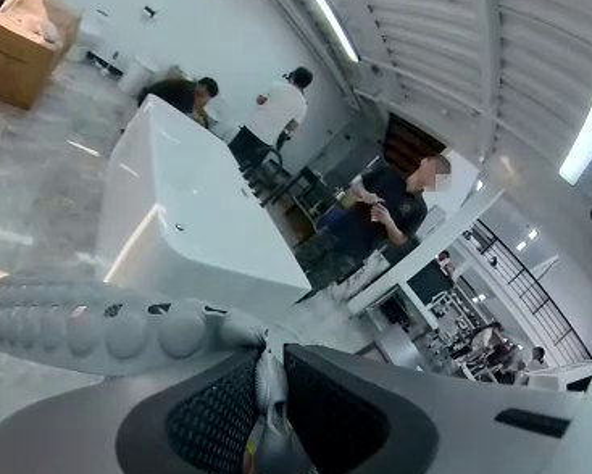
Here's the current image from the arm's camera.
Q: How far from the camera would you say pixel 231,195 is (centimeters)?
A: 148cm
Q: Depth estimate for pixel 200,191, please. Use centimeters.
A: 167cm
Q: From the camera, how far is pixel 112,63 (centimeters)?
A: 247cm
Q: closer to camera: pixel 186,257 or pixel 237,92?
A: Pixel 186,257
